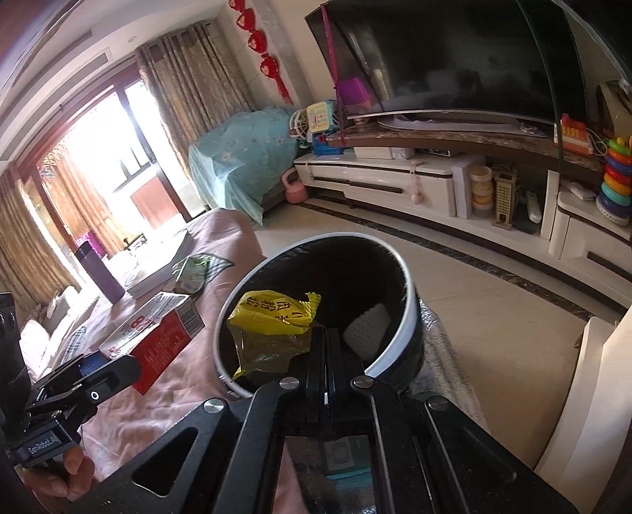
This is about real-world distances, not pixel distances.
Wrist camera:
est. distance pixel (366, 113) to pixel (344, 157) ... 29.0 cm
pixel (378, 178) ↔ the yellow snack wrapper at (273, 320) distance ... 109.4 cm
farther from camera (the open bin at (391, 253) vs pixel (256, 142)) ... pixel (256, 142)
